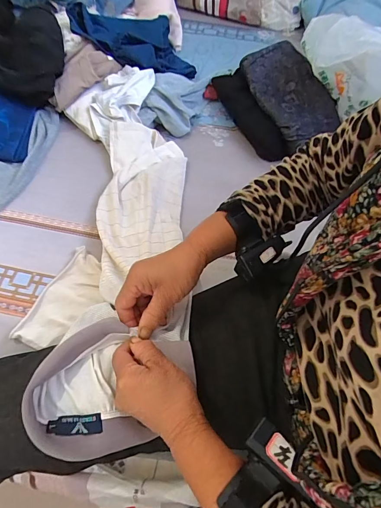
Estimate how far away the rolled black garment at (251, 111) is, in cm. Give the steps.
Endpoints: (223, 75), (280, 160)
Real size: about 23.1 cm
Size in pixels = sqrt((280 - 223)^2 + (160 - 75)^2) = 102 px
Focal length: about 340 px
Depth = focal length * real size / size in pixels = 340 * 23.1 / 102 = 77.0 cm
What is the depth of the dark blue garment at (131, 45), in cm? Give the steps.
Endpoints: (66, 8), (194, 77)
Real size: about 35.4 cm
Size in pixels = sqrt((194 - 66)^2 + (77 - 8)^2) = 145 px
Depth = focal length * real size / size in pixels = 340 * 35.4 / 145 = 83.0 cm
